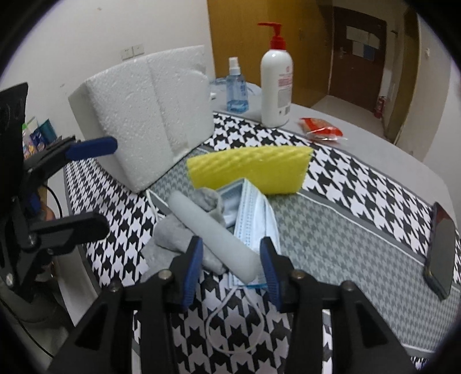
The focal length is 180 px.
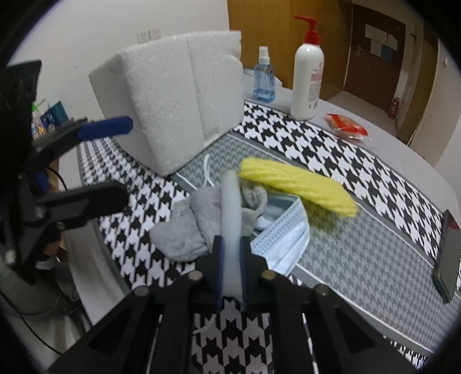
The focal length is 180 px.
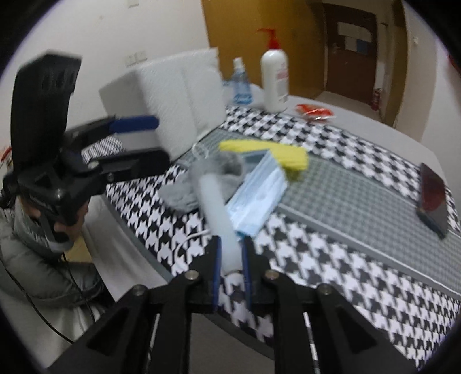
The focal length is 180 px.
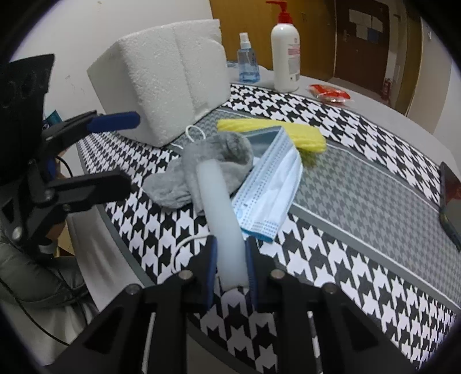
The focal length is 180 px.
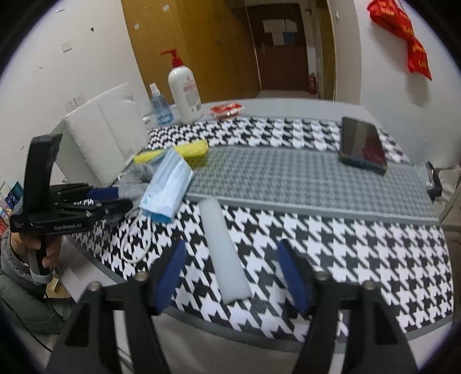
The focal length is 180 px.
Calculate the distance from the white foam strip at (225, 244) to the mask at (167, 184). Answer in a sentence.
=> That's roughly 10.1 cm.
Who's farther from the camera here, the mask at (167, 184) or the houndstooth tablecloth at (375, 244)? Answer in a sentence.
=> It would be the mask.
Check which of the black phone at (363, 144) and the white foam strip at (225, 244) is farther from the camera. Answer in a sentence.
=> It's the black phone.
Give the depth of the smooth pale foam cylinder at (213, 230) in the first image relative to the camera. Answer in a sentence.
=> The depth is 13.7 cm.
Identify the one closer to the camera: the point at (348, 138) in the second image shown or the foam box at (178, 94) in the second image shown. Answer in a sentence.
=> It looks like the foam box at (178, 94) in the second image shown is nearer.
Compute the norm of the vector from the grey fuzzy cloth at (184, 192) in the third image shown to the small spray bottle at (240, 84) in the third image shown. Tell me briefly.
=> Best guess: 34.6 cm.
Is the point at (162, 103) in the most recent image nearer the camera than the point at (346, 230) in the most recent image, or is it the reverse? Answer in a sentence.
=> The point at (346, 230) in the most recent image sits closer.
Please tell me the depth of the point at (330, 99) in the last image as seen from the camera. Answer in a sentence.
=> The point at (330, 99) in the last image sits about 206.0 cm away.
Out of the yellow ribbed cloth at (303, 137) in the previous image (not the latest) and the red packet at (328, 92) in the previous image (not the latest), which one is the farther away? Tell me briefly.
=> Farther: the red packet
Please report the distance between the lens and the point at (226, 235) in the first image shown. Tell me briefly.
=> Roughly 13.3 cm from the viewpoint.
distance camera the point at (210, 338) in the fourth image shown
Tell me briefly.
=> Looks like 9.1 cm.
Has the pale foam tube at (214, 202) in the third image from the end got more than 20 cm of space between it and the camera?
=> No.
